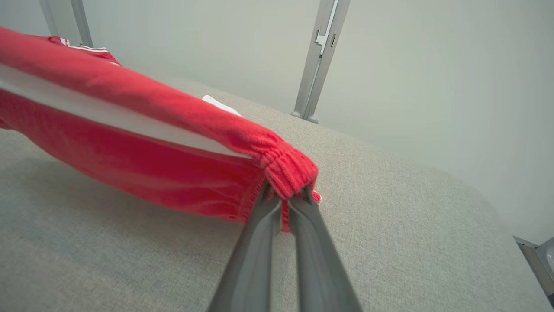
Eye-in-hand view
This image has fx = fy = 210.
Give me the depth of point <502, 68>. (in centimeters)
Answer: About 43.6 centimeters
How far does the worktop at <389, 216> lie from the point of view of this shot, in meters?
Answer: About 0.251 meters
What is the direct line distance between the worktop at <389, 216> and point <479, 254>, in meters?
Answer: About 0.116 meters
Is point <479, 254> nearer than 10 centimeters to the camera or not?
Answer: Nope
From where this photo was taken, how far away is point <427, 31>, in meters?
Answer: About 0.463 meters
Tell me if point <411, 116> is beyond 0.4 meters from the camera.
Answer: Yep
